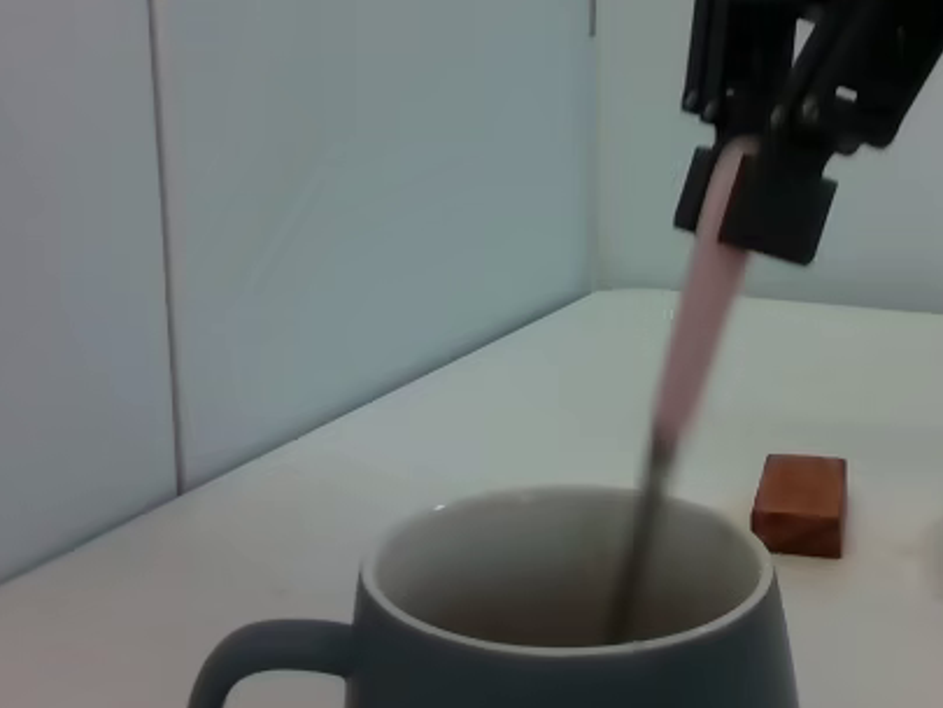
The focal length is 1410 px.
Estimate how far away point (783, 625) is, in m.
0.264
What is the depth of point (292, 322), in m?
0.612
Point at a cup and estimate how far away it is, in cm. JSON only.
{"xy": [492, 702], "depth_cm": 23.8}
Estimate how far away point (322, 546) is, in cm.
50.3
